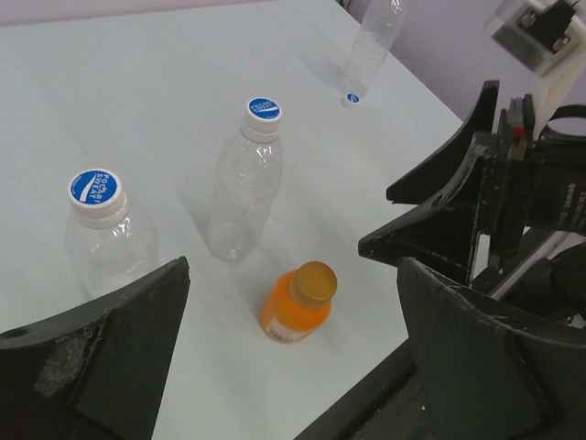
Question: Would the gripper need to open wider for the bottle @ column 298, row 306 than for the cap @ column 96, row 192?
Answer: yes

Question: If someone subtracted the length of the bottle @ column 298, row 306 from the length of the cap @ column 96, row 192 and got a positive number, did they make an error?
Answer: yes

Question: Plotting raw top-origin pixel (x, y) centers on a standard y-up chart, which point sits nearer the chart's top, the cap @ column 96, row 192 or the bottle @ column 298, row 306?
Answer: the bottle

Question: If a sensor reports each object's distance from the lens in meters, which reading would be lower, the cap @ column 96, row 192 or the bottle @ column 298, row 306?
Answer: the cap

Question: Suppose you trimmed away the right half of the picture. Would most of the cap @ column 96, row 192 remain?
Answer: yes

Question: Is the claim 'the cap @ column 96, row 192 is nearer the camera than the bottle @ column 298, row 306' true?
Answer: yes

